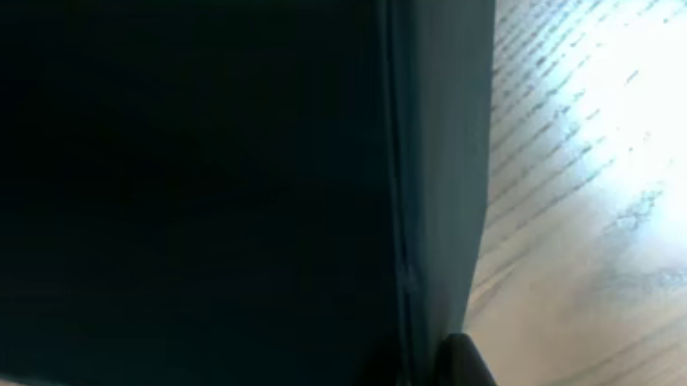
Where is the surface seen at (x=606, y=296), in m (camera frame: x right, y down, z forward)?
(0.104, 0.041, 0.226)

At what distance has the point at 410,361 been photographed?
8.4cm

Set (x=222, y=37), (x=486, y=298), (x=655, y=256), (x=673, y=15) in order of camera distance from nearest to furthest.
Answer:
1. (x=673, y=15)
2. (x=222, y=37)
3. (x=655, y=256)
4. (x=486, y=298)

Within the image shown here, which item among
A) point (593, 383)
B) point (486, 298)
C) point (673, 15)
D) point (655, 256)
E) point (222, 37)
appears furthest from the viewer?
point (593, 383)

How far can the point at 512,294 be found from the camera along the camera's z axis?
23.0 centimetres

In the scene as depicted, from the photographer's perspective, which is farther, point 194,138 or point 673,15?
point 194,138

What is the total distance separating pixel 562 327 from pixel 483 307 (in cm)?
3.6

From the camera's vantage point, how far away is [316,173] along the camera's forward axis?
0.186m

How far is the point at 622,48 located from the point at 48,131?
7.61 inches

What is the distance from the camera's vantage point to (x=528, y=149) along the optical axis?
189mm

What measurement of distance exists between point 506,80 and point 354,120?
0.158 feet

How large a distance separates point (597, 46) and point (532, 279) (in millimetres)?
97

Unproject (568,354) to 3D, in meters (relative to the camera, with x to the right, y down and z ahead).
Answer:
(0.097, 0.070, 0.249)

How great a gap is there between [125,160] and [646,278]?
0.196 m

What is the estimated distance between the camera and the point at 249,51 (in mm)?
184

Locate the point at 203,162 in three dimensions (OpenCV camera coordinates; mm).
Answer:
(-46, -11, 204)

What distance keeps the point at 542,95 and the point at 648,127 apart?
0.037 metres

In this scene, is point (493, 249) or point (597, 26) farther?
point (493, 249)

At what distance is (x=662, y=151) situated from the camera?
183 millimetres

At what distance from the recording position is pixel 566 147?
18.7 centimetres

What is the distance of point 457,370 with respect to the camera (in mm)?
77

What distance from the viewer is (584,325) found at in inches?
9.33

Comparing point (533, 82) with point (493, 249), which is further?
point (493, 249)
